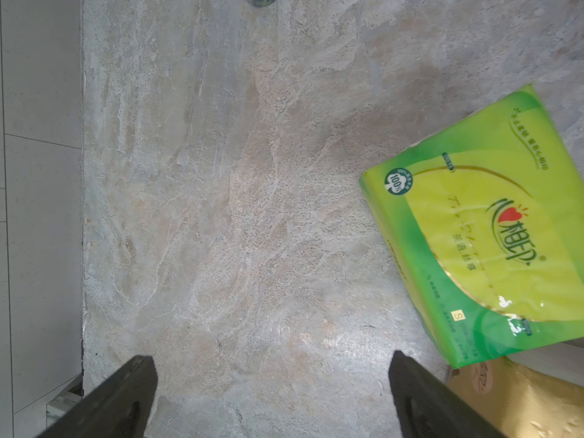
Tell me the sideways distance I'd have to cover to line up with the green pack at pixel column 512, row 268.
131 millimeters to the right.
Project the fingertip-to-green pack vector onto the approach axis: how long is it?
52 millimeters.
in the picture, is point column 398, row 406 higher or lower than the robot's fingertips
Lower.
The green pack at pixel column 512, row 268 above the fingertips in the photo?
Yes.
